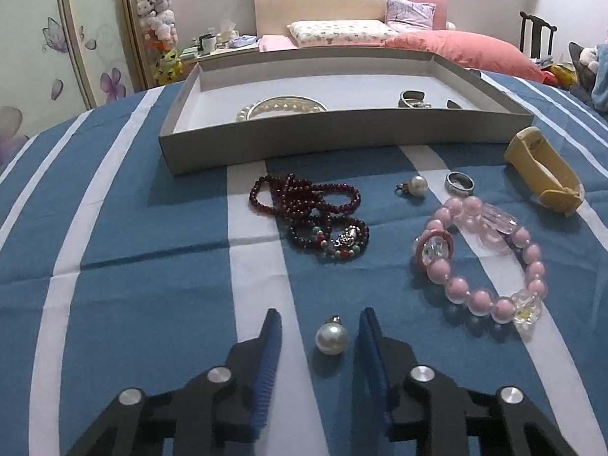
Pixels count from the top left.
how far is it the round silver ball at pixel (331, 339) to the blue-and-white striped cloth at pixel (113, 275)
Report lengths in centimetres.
Looks like 12.8cm.
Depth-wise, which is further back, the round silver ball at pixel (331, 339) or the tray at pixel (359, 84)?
The tray is further.
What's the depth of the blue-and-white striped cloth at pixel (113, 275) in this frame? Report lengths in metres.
Around 0.143m.
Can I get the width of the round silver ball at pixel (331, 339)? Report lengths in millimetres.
Maybe 13mm.
